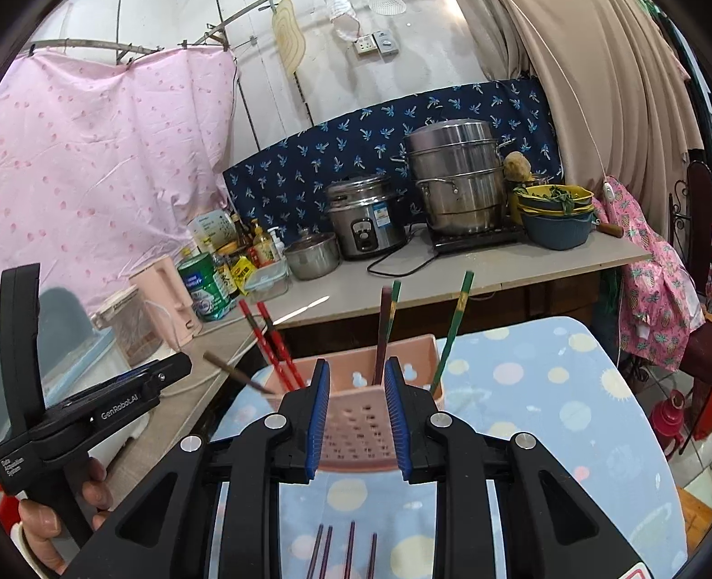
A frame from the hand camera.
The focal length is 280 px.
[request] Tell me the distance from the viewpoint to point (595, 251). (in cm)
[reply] 53.6 cm.
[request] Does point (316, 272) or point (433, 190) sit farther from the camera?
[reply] Point (316, 272).
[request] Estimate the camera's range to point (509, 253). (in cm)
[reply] 67.4 cm.
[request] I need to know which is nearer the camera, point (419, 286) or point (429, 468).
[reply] Point (429, 468).
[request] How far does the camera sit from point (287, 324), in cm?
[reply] 68.6 cm.
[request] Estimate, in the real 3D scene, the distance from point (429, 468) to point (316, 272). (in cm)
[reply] 86.5 cm.
